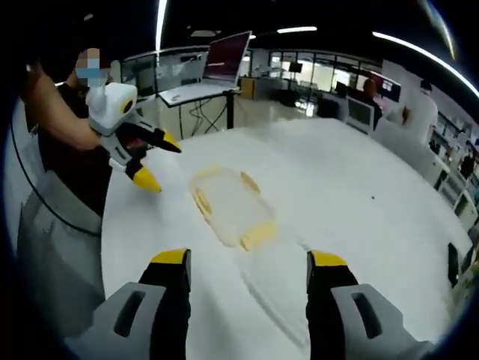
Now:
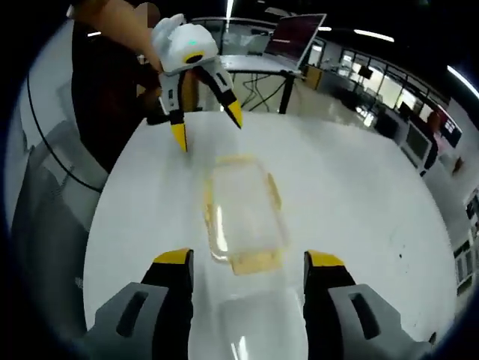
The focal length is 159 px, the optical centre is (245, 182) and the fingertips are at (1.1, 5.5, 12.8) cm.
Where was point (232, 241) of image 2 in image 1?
[233, 228]
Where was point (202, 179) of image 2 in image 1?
[189, 192]
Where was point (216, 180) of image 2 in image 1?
[202, 187]
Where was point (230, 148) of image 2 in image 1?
[201, 165]
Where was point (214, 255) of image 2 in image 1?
[224, 242]
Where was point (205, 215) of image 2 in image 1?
[204, 215]
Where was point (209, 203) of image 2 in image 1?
[205, 205]
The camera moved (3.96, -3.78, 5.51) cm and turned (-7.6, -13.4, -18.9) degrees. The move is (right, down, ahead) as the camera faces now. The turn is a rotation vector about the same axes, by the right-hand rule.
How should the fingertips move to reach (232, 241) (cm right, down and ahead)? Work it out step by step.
Match in image 1: (233, 228)
Lens distortion: small
Corrected for the turn = (233, 228) rotated by (7.6, 13.4, 18.9) degrees = (259, 206)
Shift in y = 206 - 241 = -35 px
Pixels from centre = 206 - 182 = 24 px
Depth = (focal length × move down - pixels from centre × move ahead) / shift = (159 × (-3.78) - 24 × 5.51) / (-35) = (-601.02 - 132.24) / (-35) = -733.26 / (-35) = 21.0 cm
Right of the camera ≈ -1.9 cm
Down from the camera ≈ 8.2 cm
Offset = (right, down, depth) - fingertips = (-1.9, 8.2, 21.0) - (1.1, 5.5, 12.8) = (-3.0, 2.7, 8.2) cm
Between the fingers? no
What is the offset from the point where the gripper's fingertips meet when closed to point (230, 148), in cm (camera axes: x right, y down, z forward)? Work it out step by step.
Match in image 1: (201, 165)
Lens distortion: small
Corrected for the turn = (201, 165) rotated by (7.6, 13.4, 18.9) degrees = (249, 137)
Shift in x = 249 - 230 = 19 px
Pixels from centre = 249 - 245 = 4 px
Depth = (focal length × move right - pixels from centre × move ahead) / shift = (159 × 3.96 - 4 × 5.51) / 19 = (629.64 - 22.04) / 19 = 607.6 / 19 = 32.0 cm
Right of the camera ≈ -3.1 cm
Down from the camera ≈ -7.0 cm
Offset = (right, down, depth) - fingertips = (-3.1, -7.0, 32.0) - (1.1, 5.5, 12.8) = (-4.2, -12.5, 19.2) cm
Between the fingers? no
